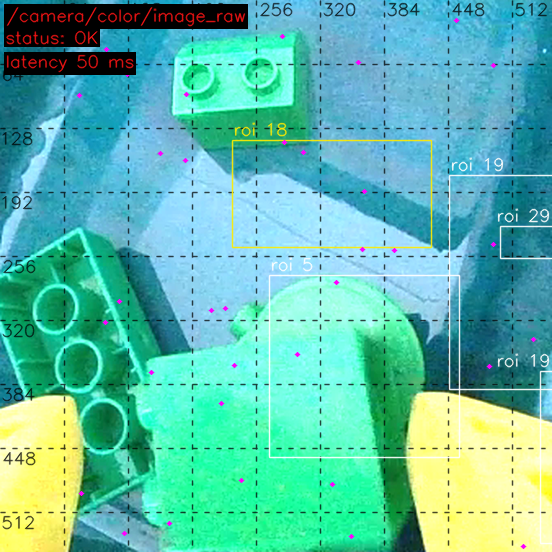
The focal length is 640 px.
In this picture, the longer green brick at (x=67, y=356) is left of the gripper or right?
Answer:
left
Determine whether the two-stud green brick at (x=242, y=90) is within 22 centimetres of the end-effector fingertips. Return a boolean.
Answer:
true
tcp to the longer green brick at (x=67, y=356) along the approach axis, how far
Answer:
6 centimetres
